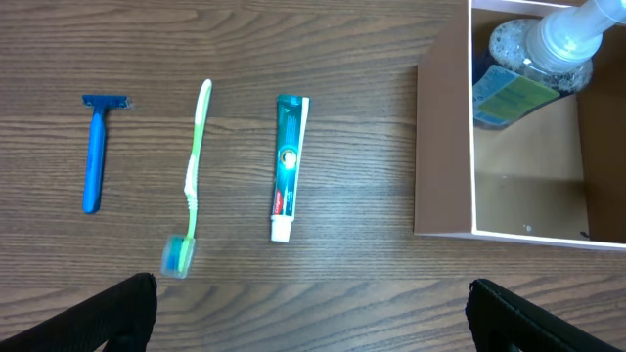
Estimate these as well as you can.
Picture a shutter sliding up over the image from the bottom. Which gets covered first: the green toothbrush @ x=179, y=249 or the soap bottle @ x=533, y=68?
1) the green toothbrush 2) the soap bottle
-> 1
Which way should the gripper drift, right or left, to bump into the soap bottle @ x=533, y=68?
1) right 2) left
-> 1
Which side of the green toothbrush @ x=179, y=249, right or left, should a spoon go if it must sit between the green toothbrush @ x=179, y=249 and the teal toothpaste tube @ x=291, y=104 in the picture?
1) right 2) left
-> 1
Suppose something hits the soap bottle @ x=533, y=68 on the side next to the teal toothpaste tube @ x=291, y=104. Does the soap bottle @ x=533, y=68 move left or right in the image?
1) right 2) left
-> 1
To slide the green toothbrush @ x=179, y=249 toward the centre of the photo, which side of it should I push, right or left?
1) right 2) left
-> 2
